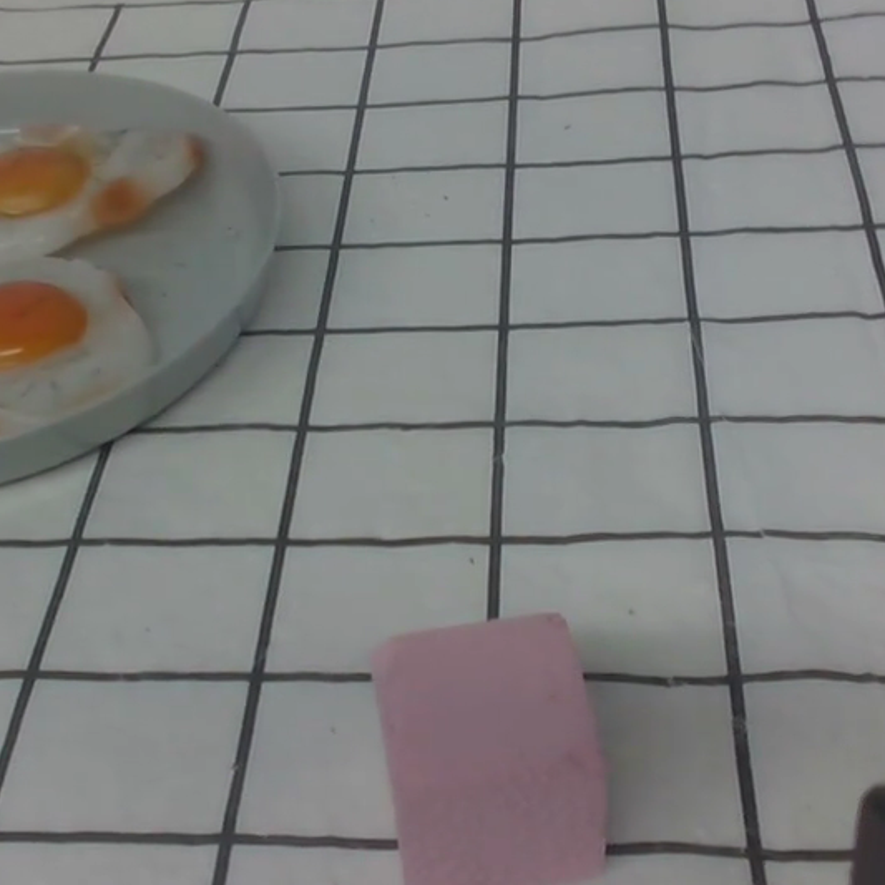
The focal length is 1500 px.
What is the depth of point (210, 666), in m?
0.312
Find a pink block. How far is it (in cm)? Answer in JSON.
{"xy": [493, 752], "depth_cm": 24.8}
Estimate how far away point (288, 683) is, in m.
0.307
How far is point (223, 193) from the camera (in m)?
0.440
